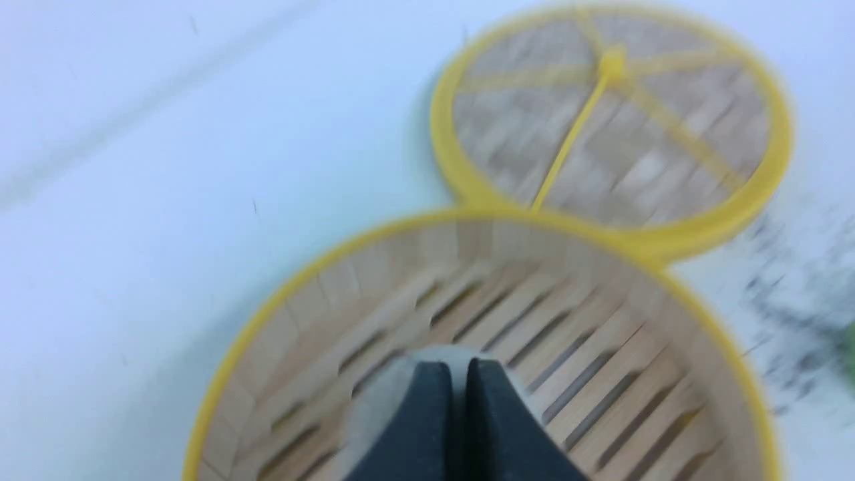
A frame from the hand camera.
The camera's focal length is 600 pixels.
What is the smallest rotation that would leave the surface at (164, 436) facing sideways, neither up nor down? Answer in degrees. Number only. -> 90
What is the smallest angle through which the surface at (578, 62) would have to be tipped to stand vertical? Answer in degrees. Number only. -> 83
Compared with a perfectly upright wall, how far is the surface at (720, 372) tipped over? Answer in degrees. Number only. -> 8
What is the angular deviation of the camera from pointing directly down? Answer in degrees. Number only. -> 33
